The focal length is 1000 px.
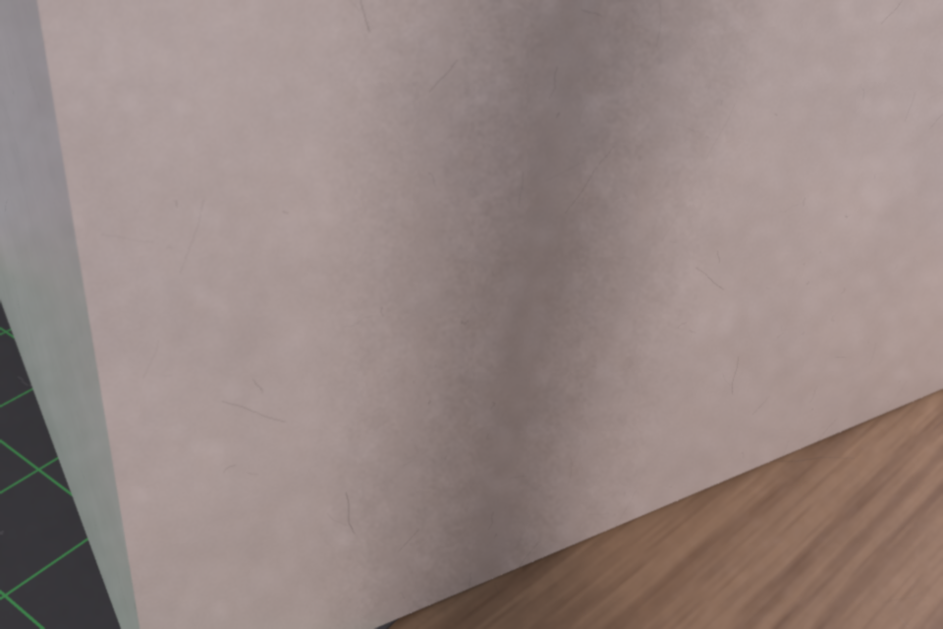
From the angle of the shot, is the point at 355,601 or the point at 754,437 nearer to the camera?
the point at 355,601

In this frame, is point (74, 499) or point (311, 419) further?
point (74, 499)

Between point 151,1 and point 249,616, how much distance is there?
177mm

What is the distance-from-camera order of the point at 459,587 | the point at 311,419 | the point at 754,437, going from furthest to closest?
the point at 754,437
the point at 459,587
the point at 311,419

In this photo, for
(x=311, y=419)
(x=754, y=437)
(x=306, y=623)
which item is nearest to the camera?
(x=311, y=419)

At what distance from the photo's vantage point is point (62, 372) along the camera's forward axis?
28.0 centimetres

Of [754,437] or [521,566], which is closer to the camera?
[521,566]

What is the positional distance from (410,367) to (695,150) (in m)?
0.098

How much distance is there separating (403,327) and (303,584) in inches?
3.46

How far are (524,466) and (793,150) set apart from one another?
0.126 meters

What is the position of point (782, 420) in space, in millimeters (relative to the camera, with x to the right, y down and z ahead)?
(120, 41, 387)

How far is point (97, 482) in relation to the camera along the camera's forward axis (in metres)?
0.267

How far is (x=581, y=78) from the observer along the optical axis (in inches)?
9.39

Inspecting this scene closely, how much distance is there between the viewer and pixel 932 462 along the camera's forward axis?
41.1cm

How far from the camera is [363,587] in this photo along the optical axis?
0.998 feet

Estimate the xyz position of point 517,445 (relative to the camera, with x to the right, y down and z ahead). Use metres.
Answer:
(0.014, 0.040, 0.306)

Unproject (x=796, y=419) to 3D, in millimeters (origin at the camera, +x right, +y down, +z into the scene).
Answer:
(127, 41, 392)

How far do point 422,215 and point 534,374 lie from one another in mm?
75

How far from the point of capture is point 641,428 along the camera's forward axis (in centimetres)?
33.7

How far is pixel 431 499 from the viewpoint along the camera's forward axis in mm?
298

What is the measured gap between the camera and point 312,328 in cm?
23.7

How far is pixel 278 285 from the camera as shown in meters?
0.225

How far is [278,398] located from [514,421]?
8.2 cm
